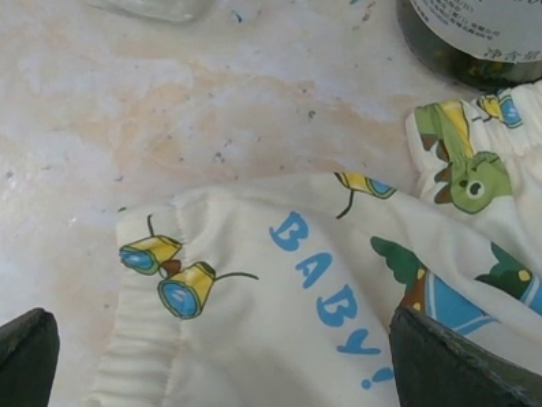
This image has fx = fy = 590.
Which is the far one, the surface at (4, 276) or the surface at (352, 295)? The surface at (4, 276)
Which is the far one, the surface at (311, 246) or the surface at (56, 391)? The surface at (56, 391)
Which is the far one, the surface at (124, 41) or the surface at (175, 388)? The surface at (124, 41)
